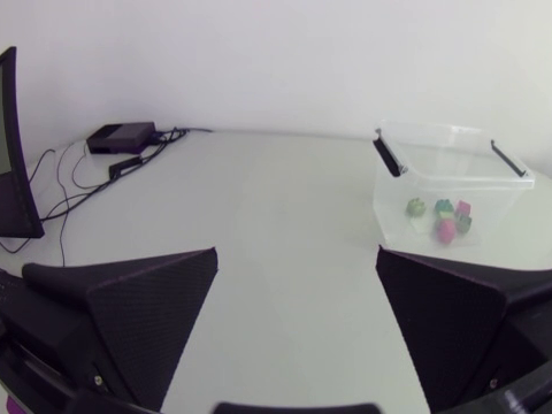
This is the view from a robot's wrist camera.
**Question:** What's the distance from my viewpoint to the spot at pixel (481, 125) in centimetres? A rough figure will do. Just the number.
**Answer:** 61

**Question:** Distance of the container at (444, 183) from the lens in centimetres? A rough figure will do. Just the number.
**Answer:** 28

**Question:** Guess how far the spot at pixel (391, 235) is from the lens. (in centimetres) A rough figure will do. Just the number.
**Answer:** 41

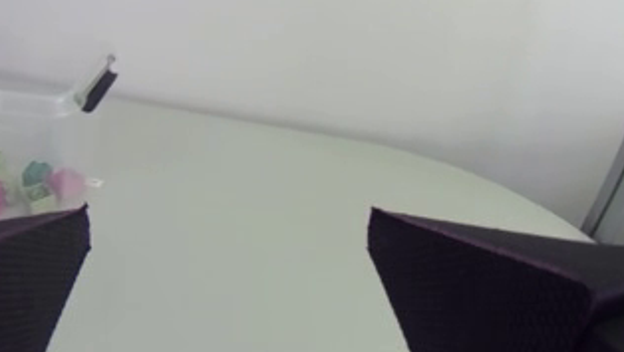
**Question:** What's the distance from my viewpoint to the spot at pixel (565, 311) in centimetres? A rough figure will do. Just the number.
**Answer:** 5

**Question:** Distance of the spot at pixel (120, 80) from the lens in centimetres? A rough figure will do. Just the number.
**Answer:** 75

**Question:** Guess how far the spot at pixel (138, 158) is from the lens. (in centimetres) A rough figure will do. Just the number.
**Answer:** 60

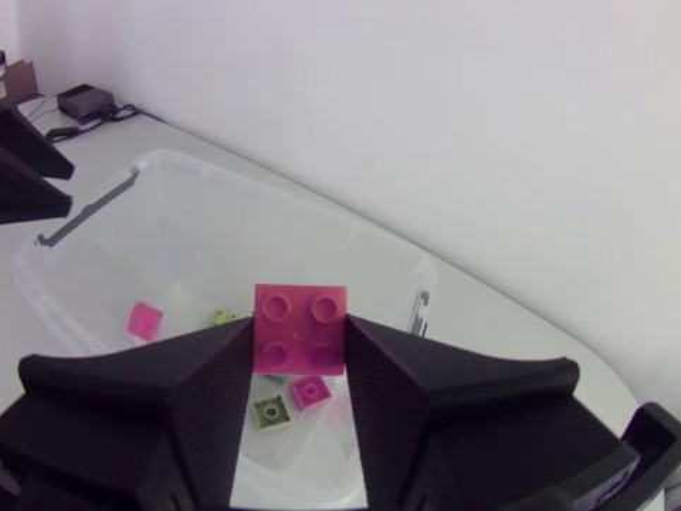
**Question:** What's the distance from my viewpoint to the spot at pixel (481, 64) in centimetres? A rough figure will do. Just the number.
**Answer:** 32

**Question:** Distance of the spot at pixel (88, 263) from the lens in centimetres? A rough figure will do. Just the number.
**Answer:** 22

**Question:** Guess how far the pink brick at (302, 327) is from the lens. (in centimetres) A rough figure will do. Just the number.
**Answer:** 10

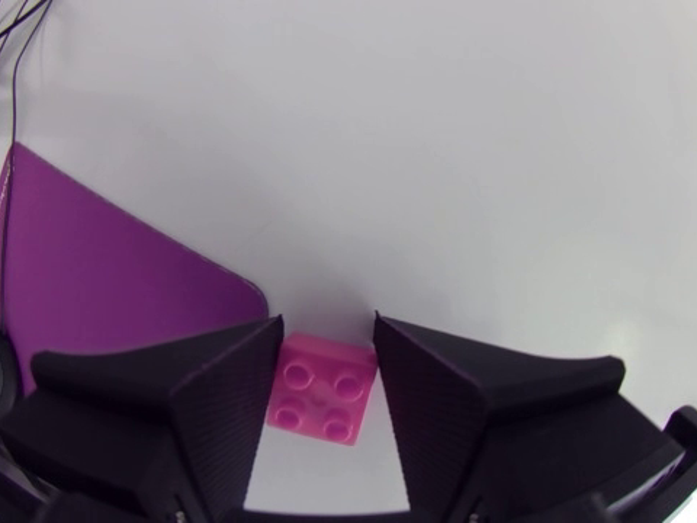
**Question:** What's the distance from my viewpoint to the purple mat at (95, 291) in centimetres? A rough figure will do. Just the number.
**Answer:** 13

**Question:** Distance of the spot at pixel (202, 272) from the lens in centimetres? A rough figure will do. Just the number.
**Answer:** 12

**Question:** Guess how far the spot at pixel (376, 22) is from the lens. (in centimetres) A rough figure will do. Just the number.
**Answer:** 12

